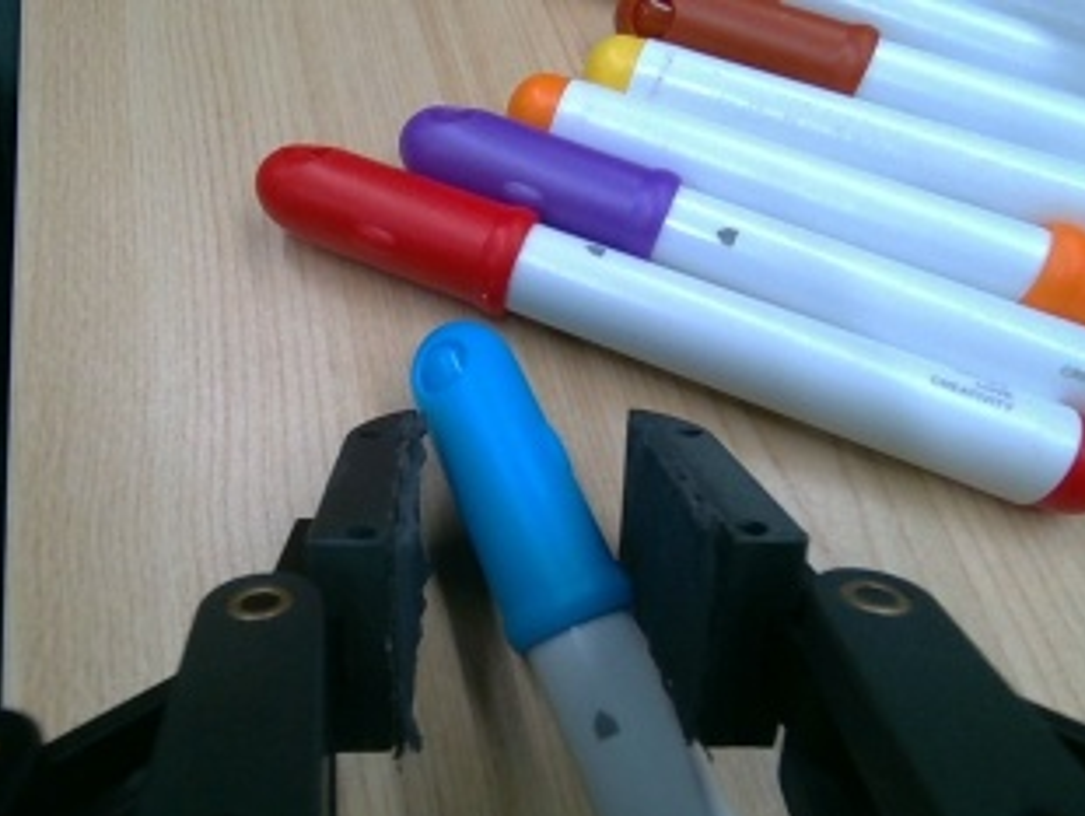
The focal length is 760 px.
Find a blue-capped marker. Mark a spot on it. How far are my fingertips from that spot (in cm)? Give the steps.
Where the fingertips would meet: at (520, 465), depth: about 11.2 cm
Blue-capped marker: at (558, 583), depth: about 8.2 cm
Ahead = object depth - fingertip depth = 8.2 - 11.2 = -3.0 cm
Right of the fingertips: about 0.2 cm
Down from the fingertips: about 1.1 cm
Straight-line distance = sqrt(ahead^2 + right^2 + down^2) = sqrt((-3.0)^2 + 0.2^2 + 1.1^2) = 3.2 cm
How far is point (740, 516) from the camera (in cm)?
6.8
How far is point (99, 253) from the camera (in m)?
0.134
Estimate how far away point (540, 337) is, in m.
0.127
